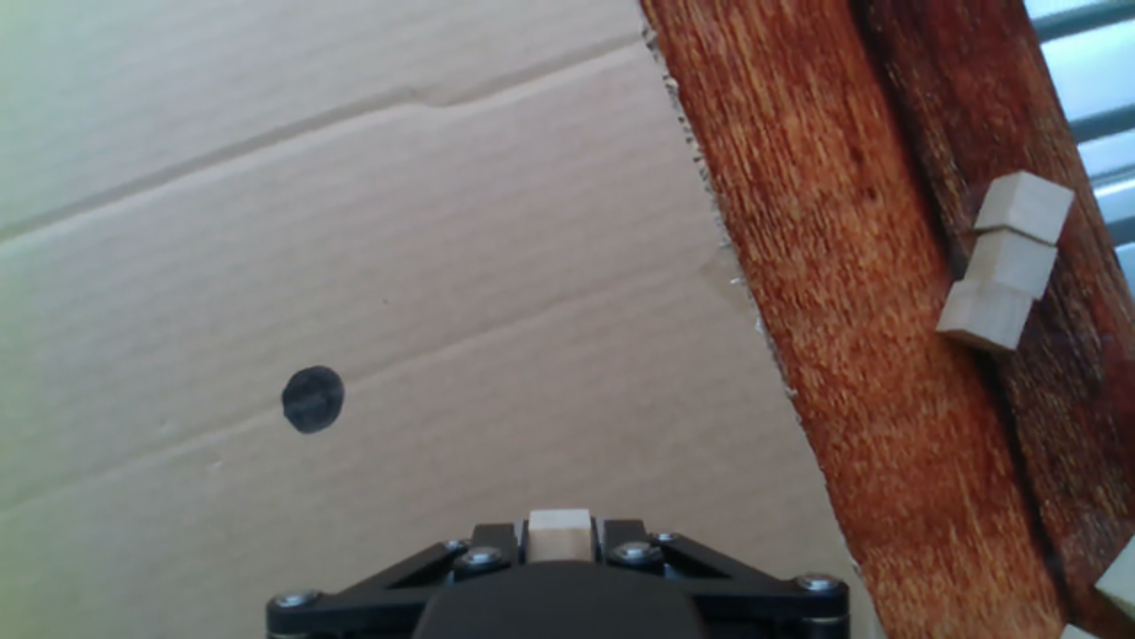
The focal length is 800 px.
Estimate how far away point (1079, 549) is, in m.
0.291
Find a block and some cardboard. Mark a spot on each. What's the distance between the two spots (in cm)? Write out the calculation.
Block: pixel (1025, 203), depth ≈ 27.5 cm
Cardboard: pixel (367, 187), depth ≈ 28.0 cm
Offset across the image ≈ 22.6 cm
Depth offset = 28.0 - 27.5 = 0.5 cm
Distance = √(offset across the image² + depth offset²) = √(22.6² + 0.5²) = 22.6 cm
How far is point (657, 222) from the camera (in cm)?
28.4
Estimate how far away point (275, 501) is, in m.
0.275
